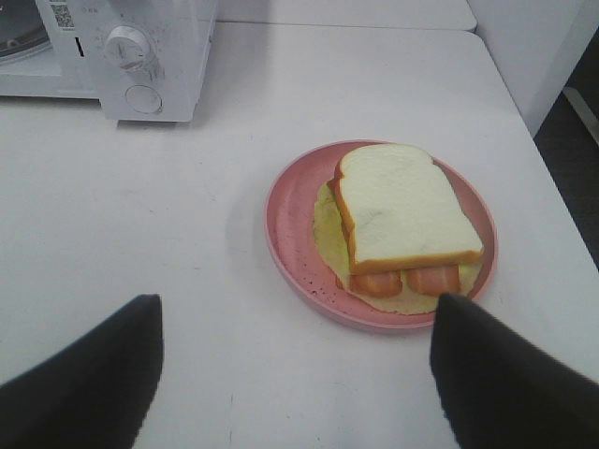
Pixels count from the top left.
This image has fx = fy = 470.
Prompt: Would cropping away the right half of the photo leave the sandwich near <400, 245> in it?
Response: no

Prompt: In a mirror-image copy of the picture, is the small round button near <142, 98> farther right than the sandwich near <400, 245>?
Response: yes

